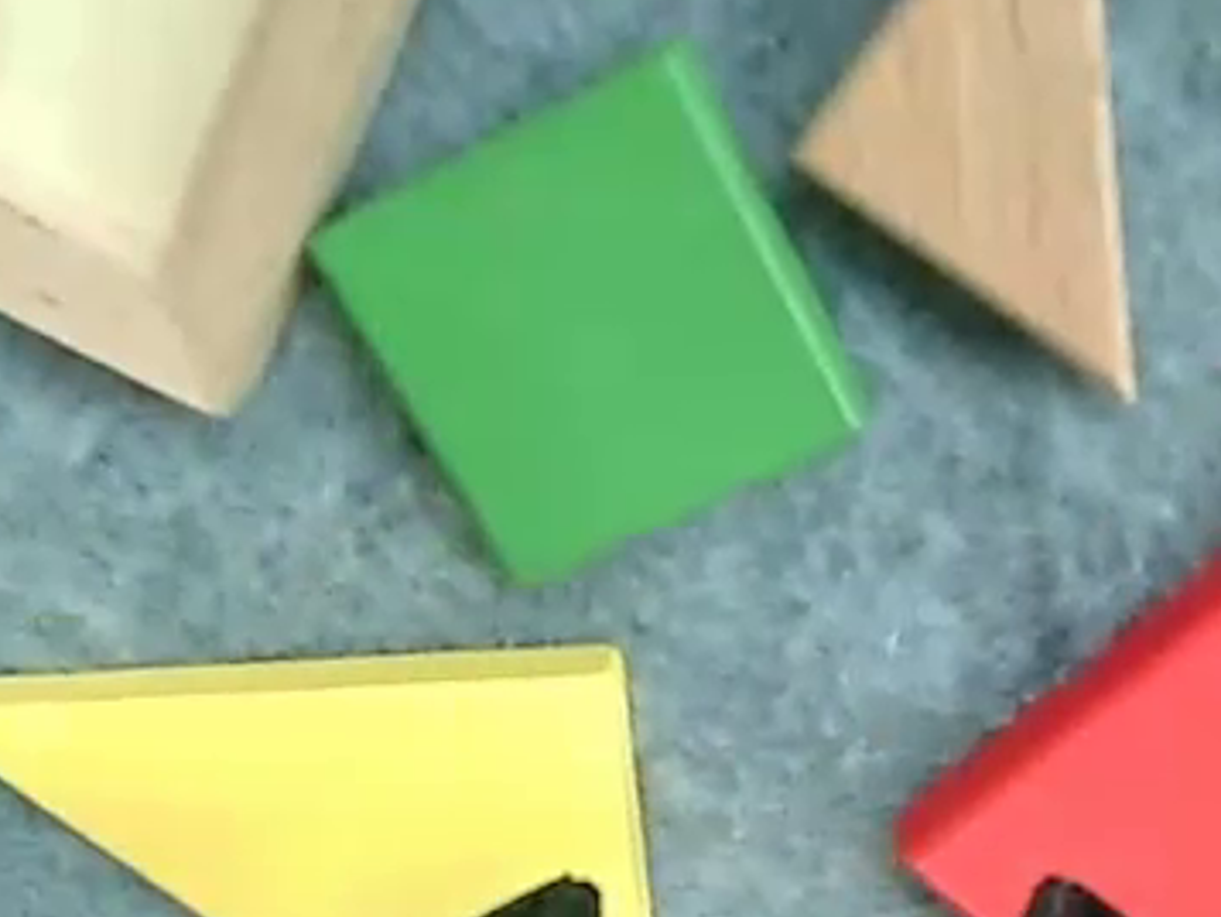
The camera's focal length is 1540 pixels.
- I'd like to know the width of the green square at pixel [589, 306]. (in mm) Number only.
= 35
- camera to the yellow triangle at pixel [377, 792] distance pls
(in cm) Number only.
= 14.9
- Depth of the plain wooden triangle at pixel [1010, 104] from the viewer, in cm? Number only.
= 11.7
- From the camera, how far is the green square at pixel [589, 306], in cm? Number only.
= 12.6
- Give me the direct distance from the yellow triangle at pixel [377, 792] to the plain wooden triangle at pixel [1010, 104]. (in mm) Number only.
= 84
